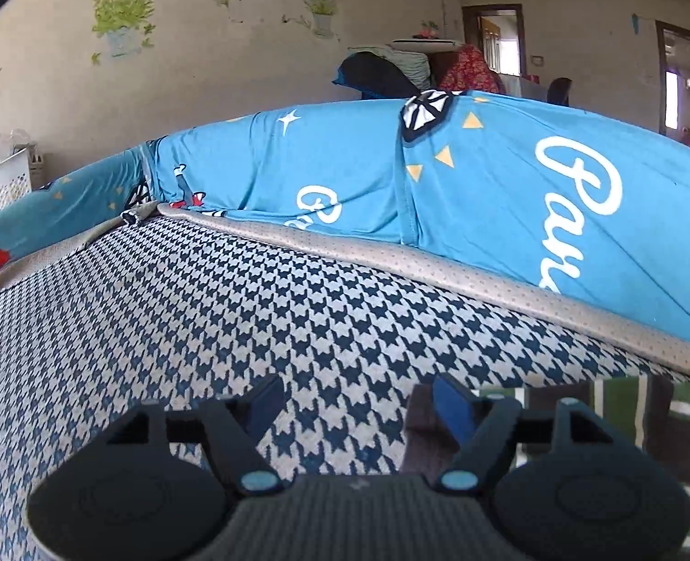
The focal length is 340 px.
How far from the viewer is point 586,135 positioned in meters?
0.215

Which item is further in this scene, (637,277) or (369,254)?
(369,254)

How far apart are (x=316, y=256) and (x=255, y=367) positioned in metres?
0.176

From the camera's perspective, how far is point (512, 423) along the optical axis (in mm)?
75

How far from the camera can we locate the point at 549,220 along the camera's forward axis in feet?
0.816

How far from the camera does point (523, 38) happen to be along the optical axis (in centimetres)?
290.5

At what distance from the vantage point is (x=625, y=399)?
13.4 cm

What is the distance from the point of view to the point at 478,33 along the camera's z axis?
10.682 feet

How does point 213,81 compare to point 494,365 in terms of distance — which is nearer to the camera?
point 494,365

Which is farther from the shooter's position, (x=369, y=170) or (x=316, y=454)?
(x=369, y=170)

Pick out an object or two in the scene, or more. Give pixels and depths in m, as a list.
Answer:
- houndstooth mattress (215, 315): 0.306 m

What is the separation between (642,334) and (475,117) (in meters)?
0.244

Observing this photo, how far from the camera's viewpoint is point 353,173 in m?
0.370

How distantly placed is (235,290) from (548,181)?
0.317 metres

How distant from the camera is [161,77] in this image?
122.8cm

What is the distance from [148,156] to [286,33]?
4.729 ft

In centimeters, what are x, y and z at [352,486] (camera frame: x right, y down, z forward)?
(0.1, 3.7, 5.2)

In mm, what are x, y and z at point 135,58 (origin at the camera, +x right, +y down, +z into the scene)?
(-988, -1051, 1099)
